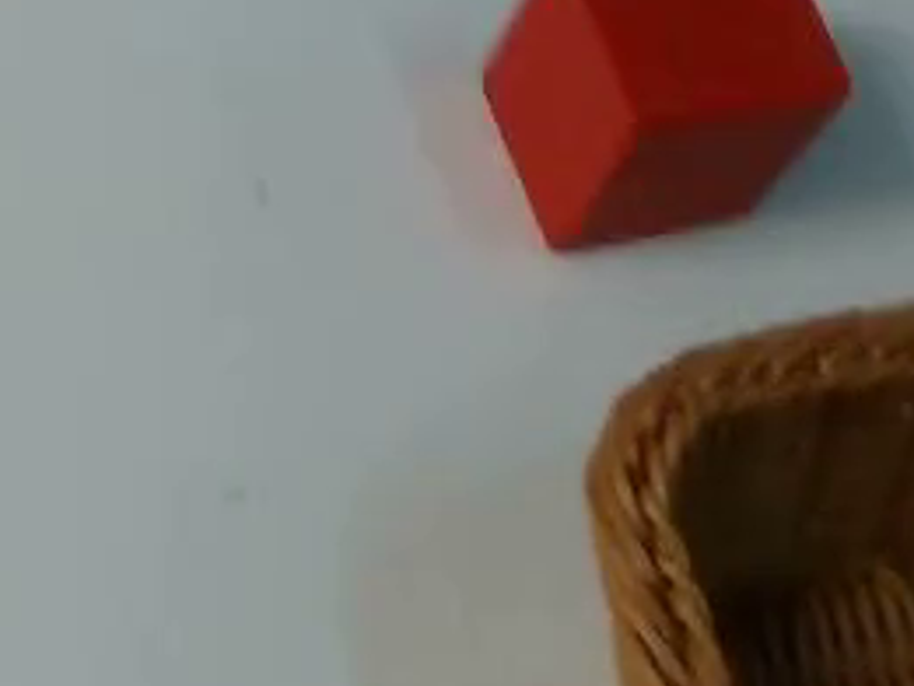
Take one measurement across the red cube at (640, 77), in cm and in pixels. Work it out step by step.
True span ≈ 7.1 cm
Opposite edges: (498, 125), (820, 17)
Span in pixels = √((820 - 498)² + (125 - 17)²) = 340 px
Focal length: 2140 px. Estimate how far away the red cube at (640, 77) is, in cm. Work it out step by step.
Depth = focal length · true span / span in pixels = 2140 · 7.1 / 340 = 44.7 cm
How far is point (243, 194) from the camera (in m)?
0.471
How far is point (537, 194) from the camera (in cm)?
47.7
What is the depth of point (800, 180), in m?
0.497
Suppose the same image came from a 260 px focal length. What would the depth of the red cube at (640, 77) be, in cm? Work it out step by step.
Depth = focal length · true span / span in pixels = 260 · 7.1 / 340 = 5.4 cm
